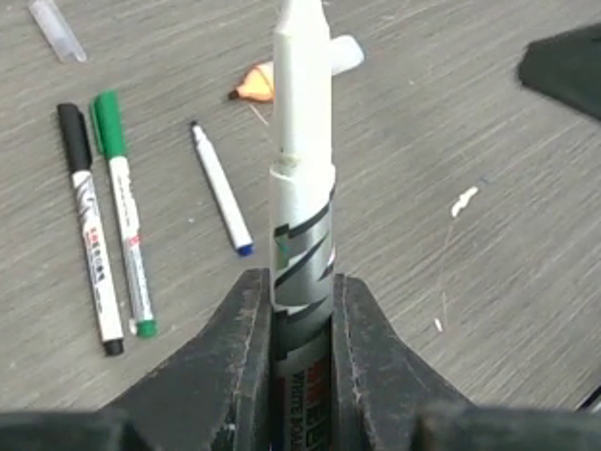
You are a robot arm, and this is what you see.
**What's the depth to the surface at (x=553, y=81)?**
The surface at (x=553, y=81) sits about 21.5cm away.

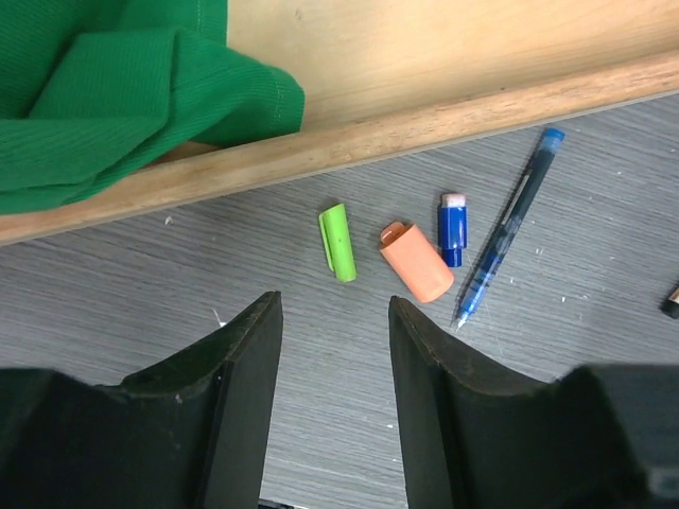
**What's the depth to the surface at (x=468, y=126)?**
The surface at (x=468, y=126) sits about 17.5cm away.

